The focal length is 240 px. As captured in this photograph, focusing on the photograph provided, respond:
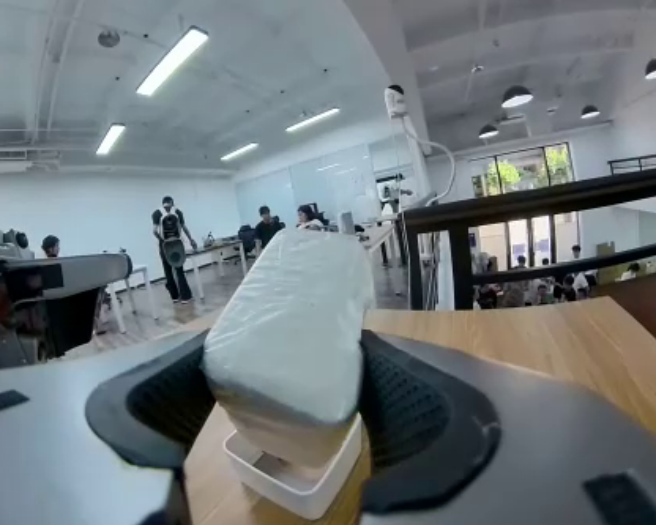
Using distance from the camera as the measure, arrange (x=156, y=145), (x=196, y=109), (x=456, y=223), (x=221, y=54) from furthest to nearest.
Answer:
(x=156, y=145), (x=196, y=109), (x=221, y=54), (x=456, y=223)

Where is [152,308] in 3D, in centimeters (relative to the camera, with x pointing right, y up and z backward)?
(-237.9, -72.2, -277.9)

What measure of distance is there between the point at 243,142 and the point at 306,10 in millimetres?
4069

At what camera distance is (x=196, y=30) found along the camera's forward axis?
122.4cm

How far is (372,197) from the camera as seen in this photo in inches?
201.77

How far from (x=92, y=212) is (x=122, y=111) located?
7.665ft

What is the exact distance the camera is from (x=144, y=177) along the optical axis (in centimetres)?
447.2

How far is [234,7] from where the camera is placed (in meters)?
1.659

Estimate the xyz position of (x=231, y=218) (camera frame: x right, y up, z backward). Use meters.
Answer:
(-2.704, 1.199, -6.211)

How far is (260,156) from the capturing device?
18.193 ft

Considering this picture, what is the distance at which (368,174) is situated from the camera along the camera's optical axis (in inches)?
198.87

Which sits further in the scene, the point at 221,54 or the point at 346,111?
the point at 346,111

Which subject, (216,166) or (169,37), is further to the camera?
(216,166)

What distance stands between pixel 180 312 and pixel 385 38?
3.800m

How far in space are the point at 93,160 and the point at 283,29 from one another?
4.576m

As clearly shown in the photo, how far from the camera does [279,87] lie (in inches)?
151.52

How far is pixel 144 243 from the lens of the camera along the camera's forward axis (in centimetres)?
457.1
